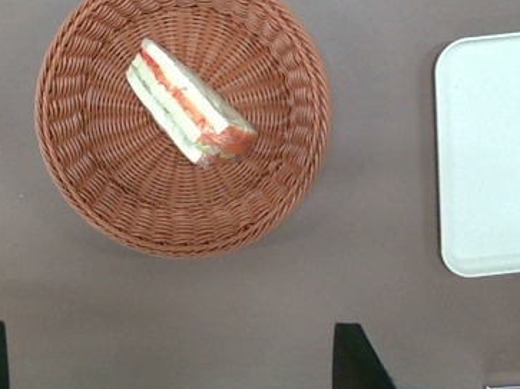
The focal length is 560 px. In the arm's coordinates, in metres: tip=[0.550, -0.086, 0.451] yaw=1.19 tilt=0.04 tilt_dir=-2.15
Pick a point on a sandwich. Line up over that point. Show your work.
Sandwich: pixel (185, 103)
Going straight down, the gripper lands at: (213, 152)
Gap right in the image ≈ -0.026 m
Gap up in the image ≈ 0.043 m
Image right, in the arm's axes = (cos(yaw), sin(yaw)) = (cos(1.19), sin(1.19)) = (0.372, 0.928)
Image up, in the arm's axes = (-sin(yaw), cos(yaw)) = (-0.928, 0.372)
Move = gap right × image right + gap up × image up = -0.026 × (0.372, 0.928) + 0.043 × (-0.928, 0.372) = (-0.050, -0.008) m
New position = tip + move = (0.550, -0.086) + (-0.050, -0.008) = (0.500, -0.094) m
Distance to move = √((-0.050)² + (-0.008)²) = 0.051 m
Already lined up (within 0.02 m)? 0.051 ≥ 0.02, so no
